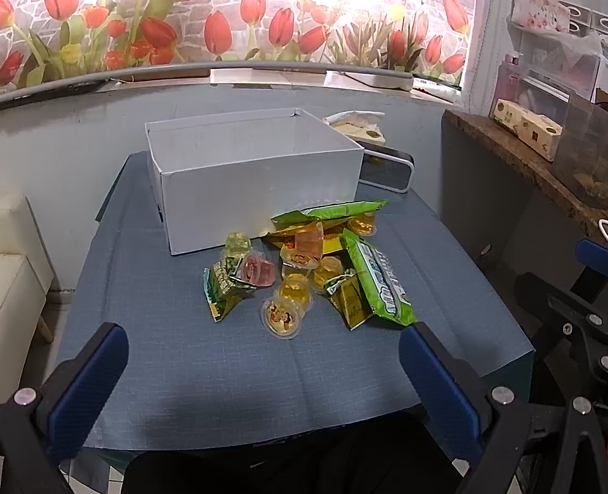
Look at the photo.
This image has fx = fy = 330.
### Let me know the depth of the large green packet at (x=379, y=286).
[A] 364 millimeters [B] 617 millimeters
A

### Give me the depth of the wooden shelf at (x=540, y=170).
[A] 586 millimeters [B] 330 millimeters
A

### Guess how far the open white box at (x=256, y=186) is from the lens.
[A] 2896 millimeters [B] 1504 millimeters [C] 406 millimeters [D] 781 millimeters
C

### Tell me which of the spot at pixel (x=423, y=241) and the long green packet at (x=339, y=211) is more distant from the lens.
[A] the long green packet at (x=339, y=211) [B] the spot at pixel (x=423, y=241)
B

